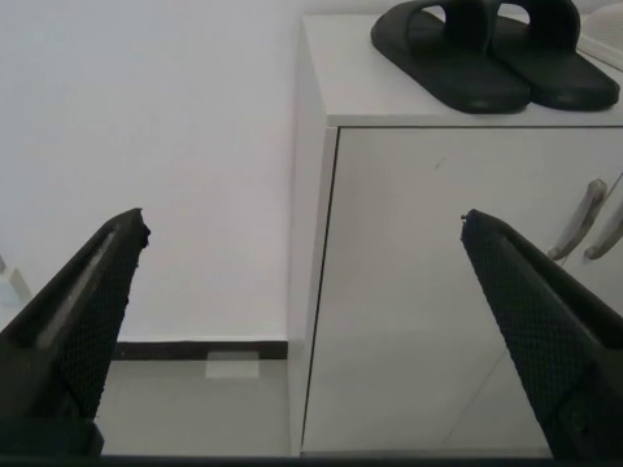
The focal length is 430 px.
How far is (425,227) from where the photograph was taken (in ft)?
1.219

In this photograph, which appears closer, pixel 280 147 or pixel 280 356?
pixel 280 147

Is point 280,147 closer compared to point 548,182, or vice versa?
point 548,182

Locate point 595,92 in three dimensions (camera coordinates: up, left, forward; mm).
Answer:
(100, -200, 318)

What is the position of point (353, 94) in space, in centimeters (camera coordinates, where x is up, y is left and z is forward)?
(10.3, -3.0, 31.9)

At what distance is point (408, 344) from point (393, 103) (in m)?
0.289

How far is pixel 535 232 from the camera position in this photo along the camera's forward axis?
391 mm

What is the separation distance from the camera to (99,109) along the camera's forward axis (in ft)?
1.764

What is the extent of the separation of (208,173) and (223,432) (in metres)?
0.522

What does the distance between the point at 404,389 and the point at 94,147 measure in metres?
0.538

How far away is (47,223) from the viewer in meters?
0.643

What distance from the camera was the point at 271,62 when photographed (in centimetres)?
52.6

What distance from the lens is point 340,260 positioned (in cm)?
38.5

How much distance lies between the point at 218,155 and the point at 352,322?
0.306 m

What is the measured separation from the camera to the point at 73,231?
65.8cm

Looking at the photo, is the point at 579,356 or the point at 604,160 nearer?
the point at 579,356

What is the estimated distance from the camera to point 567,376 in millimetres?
89

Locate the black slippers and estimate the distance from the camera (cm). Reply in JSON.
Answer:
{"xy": [496, 52], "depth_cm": 36.8}

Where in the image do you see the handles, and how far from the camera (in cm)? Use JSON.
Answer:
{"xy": [588, 213], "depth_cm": 37.1}
